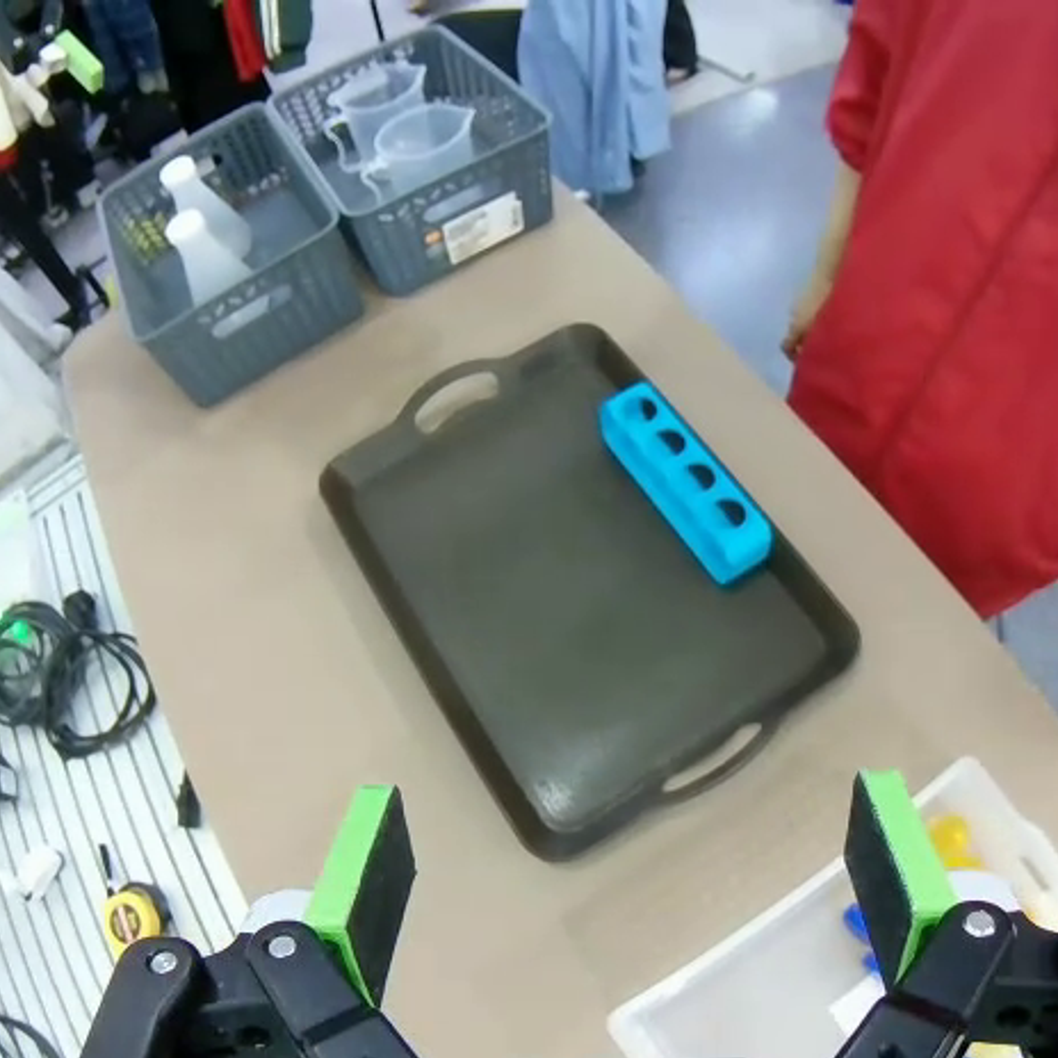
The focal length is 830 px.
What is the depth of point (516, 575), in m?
0.65
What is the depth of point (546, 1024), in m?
0.51
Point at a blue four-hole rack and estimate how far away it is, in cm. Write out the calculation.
Location: (685, 484)
Opposite edges: (616, 394), (756, 568)
Apparent size = √((756 - 616)² + (568 - 394)²) = 223 px
True size ≈ 17.7 cm
Depth = focal length · true size / apparent size = 830 · 17.7 / 223 = 65.9 cm
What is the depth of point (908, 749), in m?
0.57
